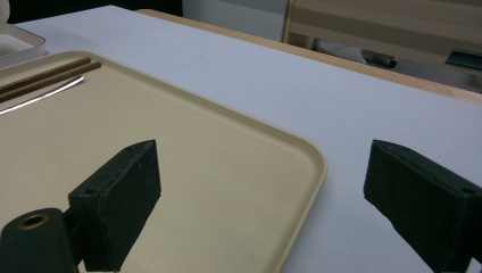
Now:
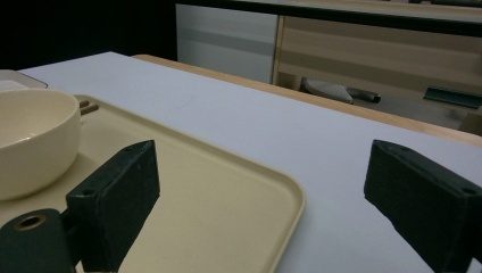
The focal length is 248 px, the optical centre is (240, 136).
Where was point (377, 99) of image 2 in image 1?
[393, 64]
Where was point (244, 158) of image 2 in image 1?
[259, 121]
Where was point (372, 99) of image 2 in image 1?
[387, 64]
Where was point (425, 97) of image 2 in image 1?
[448, 61]
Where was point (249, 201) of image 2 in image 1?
[264, 167]
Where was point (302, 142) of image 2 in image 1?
[321, 106]
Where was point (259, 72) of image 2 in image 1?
[270, 30]
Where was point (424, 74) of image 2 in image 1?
[450, 35]
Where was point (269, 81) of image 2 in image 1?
[281, 40]
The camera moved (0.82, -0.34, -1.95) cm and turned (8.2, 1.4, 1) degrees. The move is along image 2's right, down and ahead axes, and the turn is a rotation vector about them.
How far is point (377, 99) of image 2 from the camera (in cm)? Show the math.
Same point in image 1: (393, 64)
Lens distortion: small
Without the rotation = (393, 64) rotated by (-8.2, -1.4, -1) degrees = (379, 99)
Shift in x = 379 − 377 = 2 px, too small to triangulate
Depth ≈ 195.7 cm
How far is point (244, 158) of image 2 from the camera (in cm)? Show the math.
Same point in image 1: (259, 121)
Lens distortion: small
Without the rotation = (259, 121) rotated by (-8.2, -1.4, -1) degrees = (253, 156)
Shift in x = 253 − 244 = 9 px, too small to triangulate
Depth ≈ 26.2 cm
